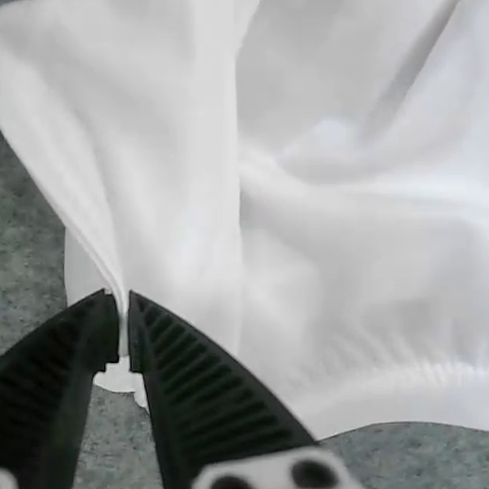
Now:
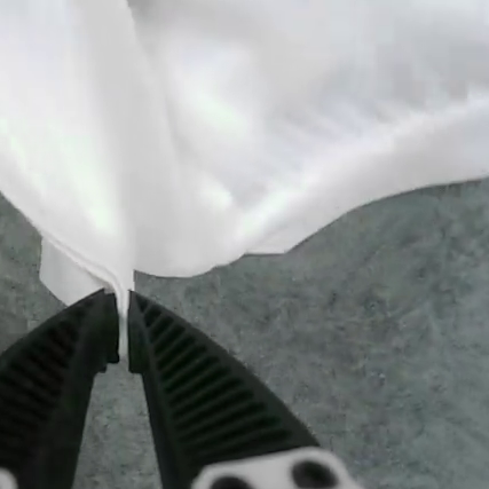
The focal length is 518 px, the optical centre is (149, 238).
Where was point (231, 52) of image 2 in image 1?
[301, 265]
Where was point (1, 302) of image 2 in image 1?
hidden
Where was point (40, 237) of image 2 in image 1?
hidden
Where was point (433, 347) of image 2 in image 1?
out of view
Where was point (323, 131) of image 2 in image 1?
[368, 349]
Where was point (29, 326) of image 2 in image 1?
hidden
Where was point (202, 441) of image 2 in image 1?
on the gripper
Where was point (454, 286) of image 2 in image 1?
[444, 488]
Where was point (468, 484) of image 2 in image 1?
out of view
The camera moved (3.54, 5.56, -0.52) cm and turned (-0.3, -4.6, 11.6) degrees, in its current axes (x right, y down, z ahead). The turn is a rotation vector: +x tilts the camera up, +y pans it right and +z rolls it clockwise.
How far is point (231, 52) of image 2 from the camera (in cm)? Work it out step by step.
Same point in image 1: (301, 265)
Lens distortion: small
Corrected for the turn = (301, 265) rotated by (0.3, 4.6, -11.6) degrees = (349, 227)
Parallax in y = 227 - 52 = 175 px
Pixels from centre = 227 - 238 = -11 px
Depth = (focal length * move down - pixels from centre * move ahead) / parallax = (518 * 5.56 - (-11) * (-0.52)) / 175 = (2880.08 - 5.72) / 175 = 2874.36 / 175 = 16.4 cm
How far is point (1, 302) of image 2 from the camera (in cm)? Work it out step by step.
Same point in image 1: hidden, so can't triangulate
Depth by eye ~ 21.1 cm
